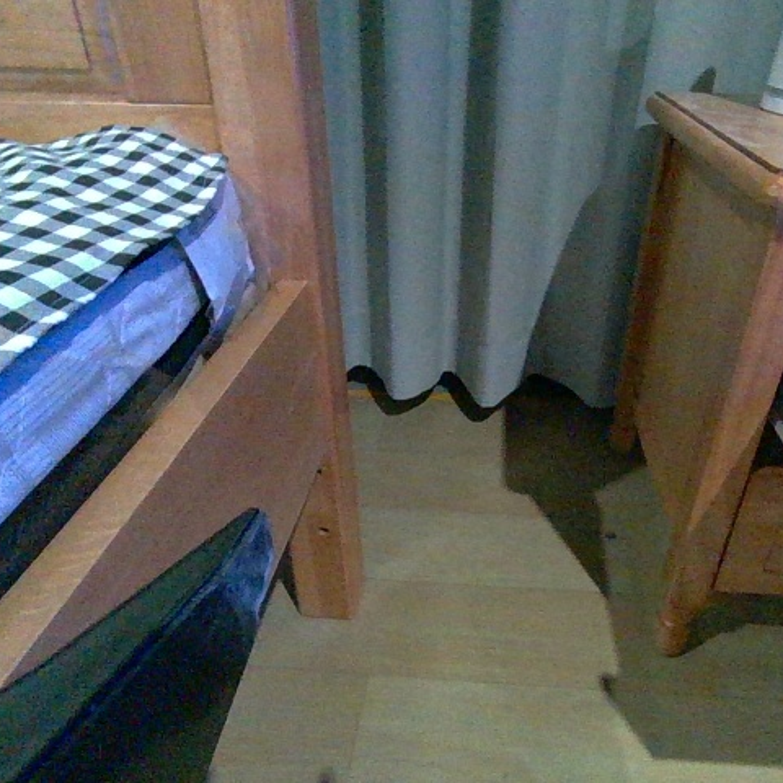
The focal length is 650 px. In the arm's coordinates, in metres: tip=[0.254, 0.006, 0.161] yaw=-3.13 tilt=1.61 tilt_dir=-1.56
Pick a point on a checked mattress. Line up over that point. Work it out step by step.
Checked mattress: pixel (62, 214)
Where the gripper would land: below the picture
Error right in the picture ≈ -0.197 m
Error up in the picture ≈ 0.225 m
Picture right, in the arm's axes = (cos(yaw), sin(yaw)) = (cos(-3.13), sin(-3.13)) = (-1.000, -0.012)
Picture up, in the arm's axes = (-sin(yaw), cos(yaw)) = (0.012, -1.000)
Move = error right × picture right + error up × picture up = -0.197 × (-1.000, -0.012) + 0.225 × (0.012, -1.000) = (0.200, -0.223) m
Goal = tip + move = (0.254, 0.006) + (0.200, -0.223) = (0.454, -0.217) m
Length of the move = √(0.200² + (-0.223)²) = 0.300 m
Already lined up (within 0.02 m)? 0.300 ≥ 0.02, so no
